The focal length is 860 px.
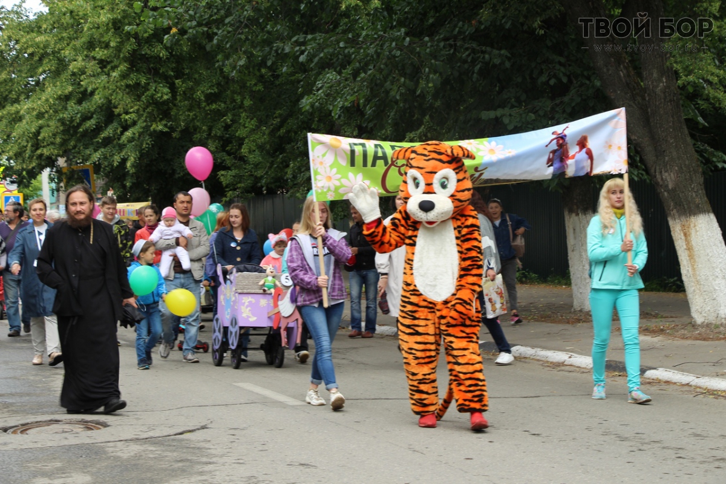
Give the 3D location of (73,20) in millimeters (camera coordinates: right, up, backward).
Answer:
(-8875, 6779, -26516)

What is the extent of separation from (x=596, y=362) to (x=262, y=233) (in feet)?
89.4

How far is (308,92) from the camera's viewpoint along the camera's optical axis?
16.3 m

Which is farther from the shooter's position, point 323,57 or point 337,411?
point 323,57

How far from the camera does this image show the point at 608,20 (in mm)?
11500

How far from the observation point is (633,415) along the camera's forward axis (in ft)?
22.5

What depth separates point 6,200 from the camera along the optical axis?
146 feet

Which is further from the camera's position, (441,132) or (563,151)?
(441,132)

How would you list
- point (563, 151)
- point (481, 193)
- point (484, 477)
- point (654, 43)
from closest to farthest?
point (484, 477), point (563, 151), point (654, 43), point (481, 193)

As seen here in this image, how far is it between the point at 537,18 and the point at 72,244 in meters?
7.74

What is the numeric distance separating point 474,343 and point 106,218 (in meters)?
5.92

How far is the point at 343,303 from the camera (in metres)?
7.59

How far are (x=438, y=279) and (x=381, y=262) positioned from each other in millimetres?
4737

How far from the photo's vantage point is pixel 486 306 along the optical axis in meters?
9.35

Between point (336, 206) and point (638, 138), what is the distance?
13.3m

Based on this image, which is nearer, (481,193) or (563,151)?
(563,151)

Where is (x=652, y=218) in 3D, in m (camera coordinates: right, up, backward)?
(6.09, 0.49, -18.19)

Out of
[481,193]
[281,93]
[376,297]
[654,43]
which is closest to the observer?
[654,43]

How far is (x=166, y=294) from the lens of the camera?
1005cm

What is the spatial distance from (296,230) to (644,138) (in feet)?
16.3

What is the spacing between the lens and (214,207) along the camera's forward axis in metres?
17.0

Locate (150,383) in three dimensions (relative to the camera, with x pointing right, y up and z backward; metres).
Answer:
(-2.12, -1.42, -8.66)

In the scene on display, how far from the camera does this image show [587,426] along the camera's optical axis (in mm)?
6469
